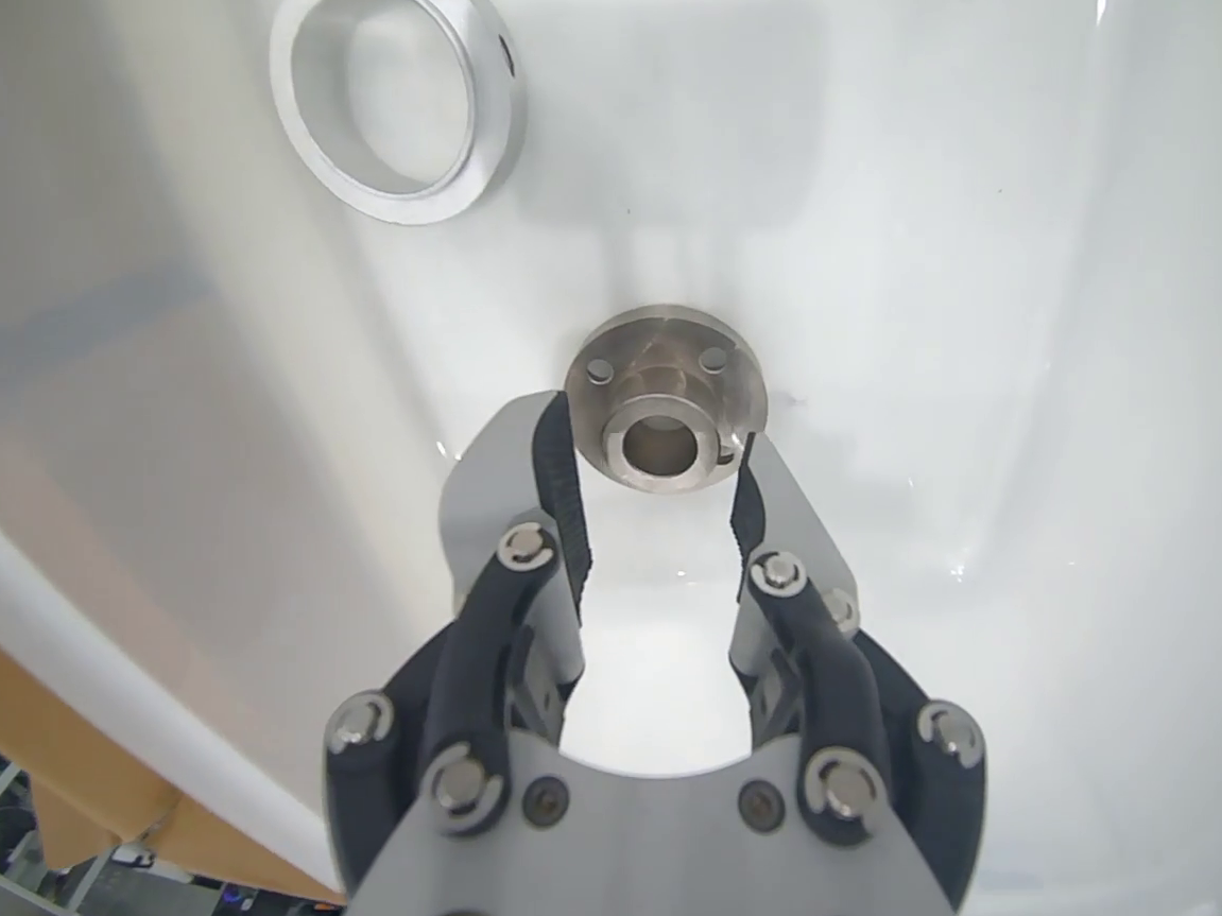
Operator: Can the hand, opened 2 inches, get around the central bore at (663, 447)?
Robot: yep
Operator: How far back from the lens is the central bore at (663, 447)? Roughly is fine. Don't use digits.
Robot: five inches
